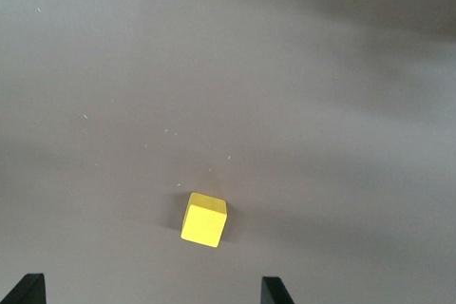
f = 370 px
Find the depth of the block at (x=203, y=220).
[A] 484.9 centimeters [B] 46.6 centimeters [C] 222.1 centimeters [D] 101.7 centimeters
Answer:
B
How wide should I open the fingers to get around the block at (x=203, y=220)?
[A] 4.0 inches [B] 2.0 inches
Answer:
B
